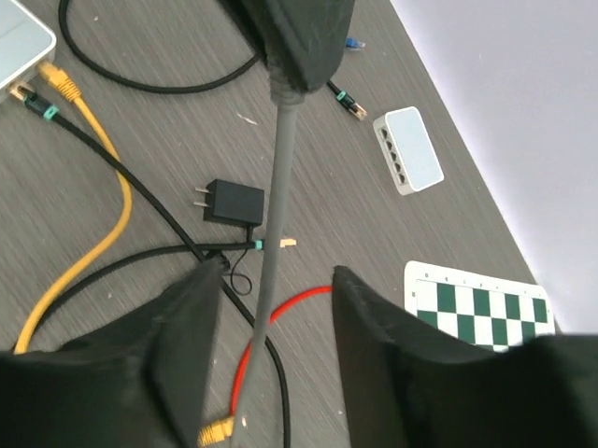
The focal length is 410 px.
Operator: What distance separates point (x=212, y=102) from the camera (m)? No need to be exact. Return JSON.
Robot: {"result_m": 0.39}
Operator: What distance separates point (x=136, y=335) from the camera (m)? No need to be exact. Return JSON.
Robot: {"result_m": 0.08}
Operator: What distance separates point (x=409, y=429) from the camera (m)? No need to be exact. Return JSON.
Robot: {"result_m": 0.07}
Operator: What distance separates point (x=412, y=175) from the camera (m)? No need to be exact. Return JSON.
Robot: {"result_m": 0.51}
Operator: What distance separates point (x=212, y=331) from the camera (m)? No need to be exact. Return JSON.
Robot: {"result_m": 0.14}
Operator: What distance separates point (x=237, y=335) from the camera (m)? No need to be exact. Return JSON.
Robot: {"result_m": 0.36}
